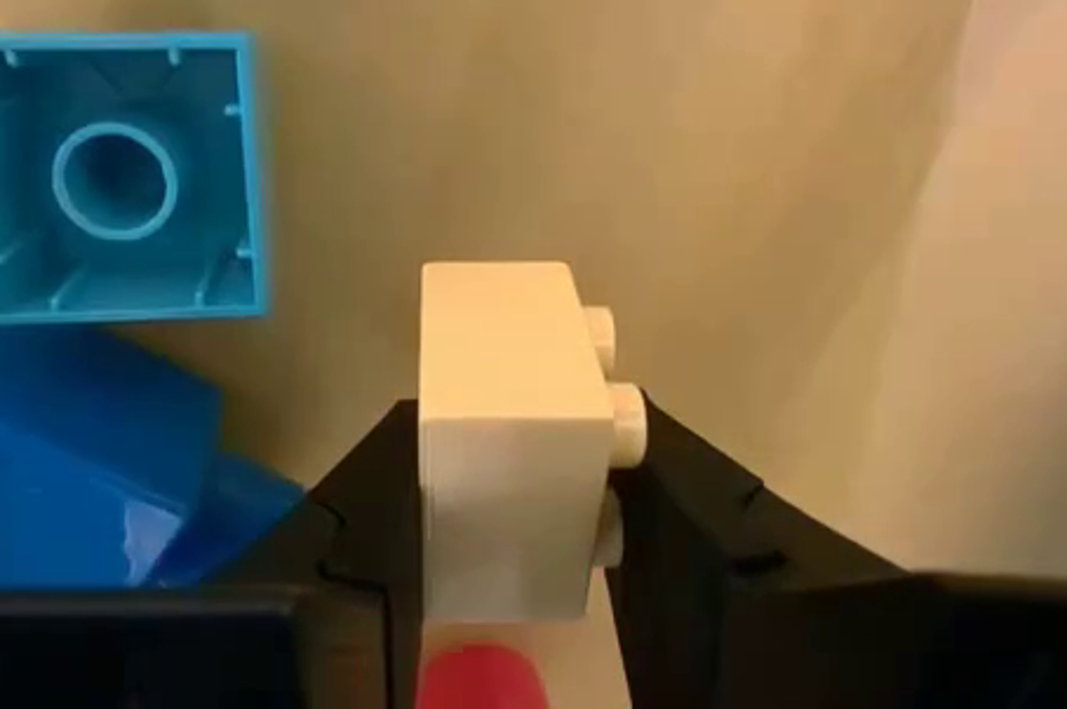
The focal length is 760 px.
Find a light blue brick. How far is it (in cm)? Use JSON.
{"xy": [97, 174], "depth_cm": 8.6}
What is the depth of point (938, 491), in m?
0.147
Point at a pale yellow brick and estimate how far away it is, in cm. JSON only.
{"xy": [501, 428], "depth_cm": 7.4}
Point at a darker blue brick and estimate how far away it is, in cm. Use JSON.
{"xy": [3, 461], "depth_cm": 8.2}
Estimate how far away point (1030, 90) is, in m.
0.117
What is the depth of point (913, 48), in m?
0.112
